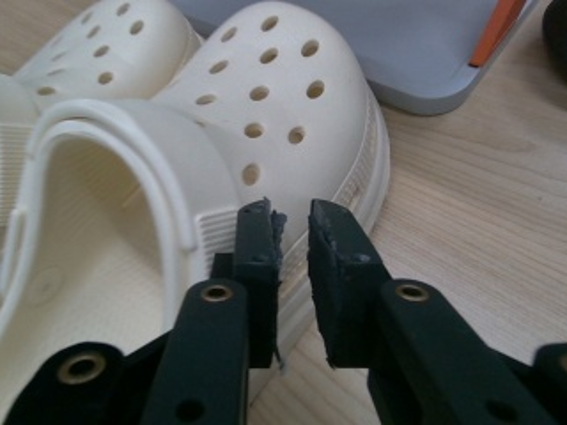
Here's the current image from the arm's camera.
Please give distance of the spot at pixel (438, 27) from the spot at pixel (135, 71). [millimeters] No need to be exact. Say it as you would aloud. One hundred seventy millimetres.
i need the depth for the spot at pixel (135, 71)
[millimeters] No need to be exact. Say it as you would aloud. One hundred eighty-four millimetres.
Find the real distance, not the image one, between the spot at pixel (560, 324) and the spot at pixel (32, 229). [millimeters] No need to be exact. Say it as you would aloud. Two hundred one millimetres.
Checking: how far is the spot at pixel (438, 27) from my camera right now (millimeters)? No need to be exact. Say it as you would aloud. Two hundred twenty-five millimetres.
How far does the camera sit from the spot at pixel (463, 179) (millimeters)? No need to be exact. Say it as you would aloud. One hundred eighty-nine millimetres.
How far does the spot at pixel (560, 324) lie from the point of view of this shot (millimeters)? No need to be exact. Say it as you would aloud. One hundred fifty-three millimetres.
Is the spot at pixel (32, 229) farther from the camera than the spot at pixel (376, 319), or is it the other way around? The spot at pixel (32, 229).
